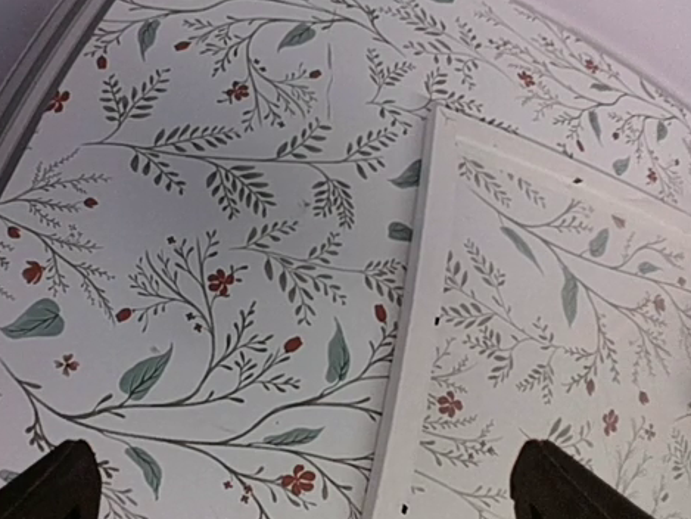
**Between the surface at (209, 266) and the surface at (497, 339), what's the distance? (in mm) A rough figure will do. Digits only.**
167

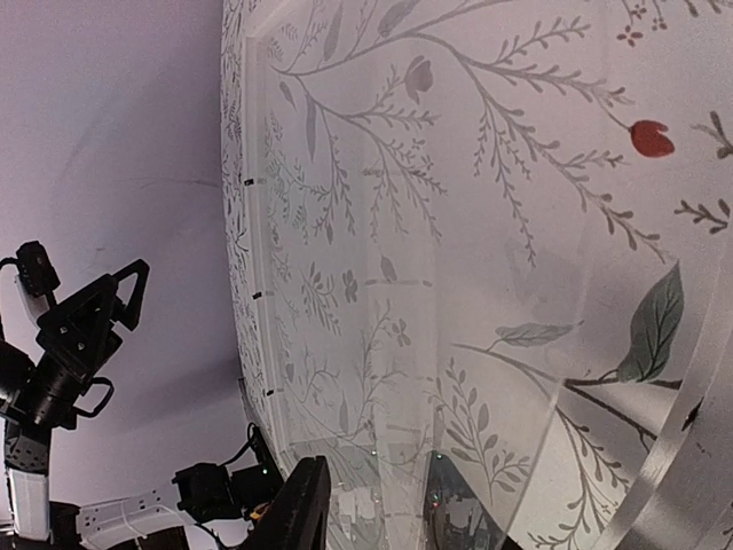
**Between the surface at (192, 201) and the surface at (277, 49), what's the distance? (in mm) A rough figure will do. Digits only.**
382

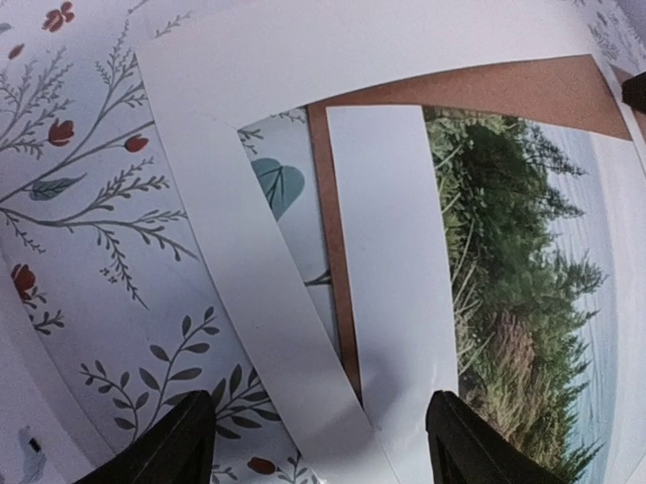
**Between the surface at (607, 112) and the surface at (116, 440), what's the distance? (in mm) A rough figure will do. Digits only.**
312

